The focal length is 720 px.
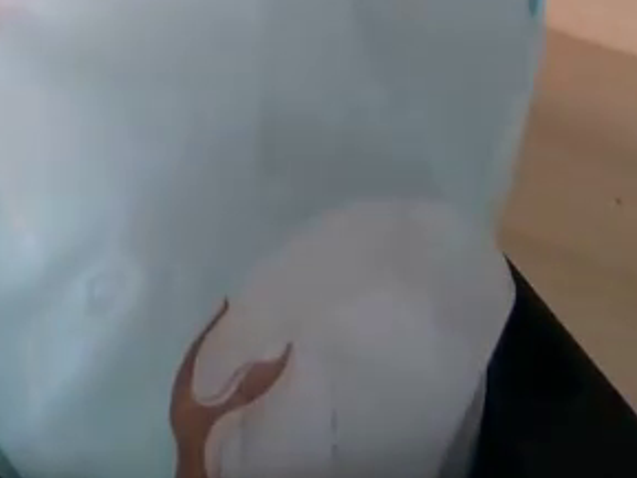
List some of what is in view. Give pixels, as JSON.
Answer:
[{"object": "pack", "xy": [247, 183]}]

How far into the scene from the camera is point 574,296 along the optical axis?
12.26 inches

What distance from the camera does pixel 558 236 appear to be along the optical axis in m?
0.34

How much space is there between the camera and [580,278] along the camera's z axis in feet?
1.05

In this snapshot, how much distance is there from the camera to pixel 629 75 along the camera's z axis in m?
0.44
